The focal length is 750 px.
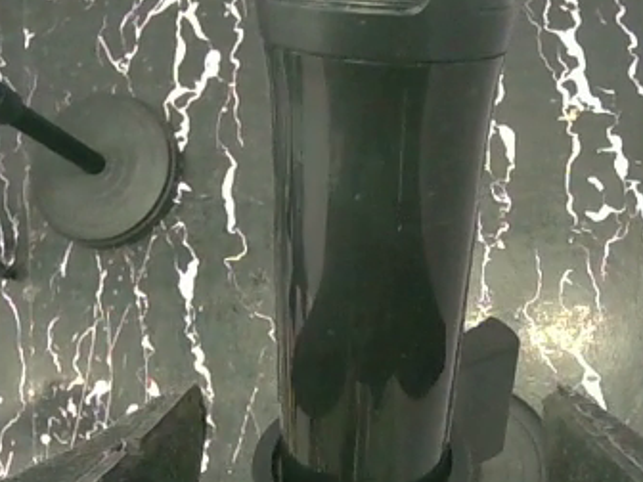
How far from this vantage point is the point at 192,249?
0.55 m

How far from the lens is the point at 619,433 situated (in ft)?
0.36

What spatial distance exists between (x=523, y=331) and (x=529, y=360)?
19 mm

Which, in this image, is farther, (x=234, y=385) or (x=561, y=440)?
(x=234, y=385)

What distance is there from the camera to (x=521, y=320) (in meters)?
0.48

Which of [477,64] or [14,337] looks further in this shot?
[14,337]

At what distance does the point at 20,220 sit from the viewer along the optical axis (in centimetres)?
59.1

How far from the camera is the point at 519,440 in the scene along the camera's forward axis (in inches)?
18.01

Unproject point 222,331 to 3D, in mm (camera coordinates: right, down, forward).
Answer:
(-68, 64, 530)

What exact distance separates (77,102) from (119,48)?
54mm

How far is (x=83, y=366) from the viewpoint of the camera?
0.55m

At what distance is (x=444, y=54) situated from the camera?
0.343 ft

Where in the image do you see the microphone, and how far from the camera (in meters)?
(377, 163), 0.111 meters

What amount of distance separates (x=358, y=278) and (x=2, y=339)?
1.709ft

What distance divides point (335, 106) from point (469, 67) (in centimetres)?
2.0

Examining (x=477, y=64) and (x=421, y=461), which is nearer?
(x=477, y=64)

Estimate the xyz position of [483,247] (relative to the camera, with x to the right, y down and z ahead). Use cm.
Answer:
(10.8, 0.5, 49.6)

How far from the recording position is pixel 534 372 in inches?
18.49
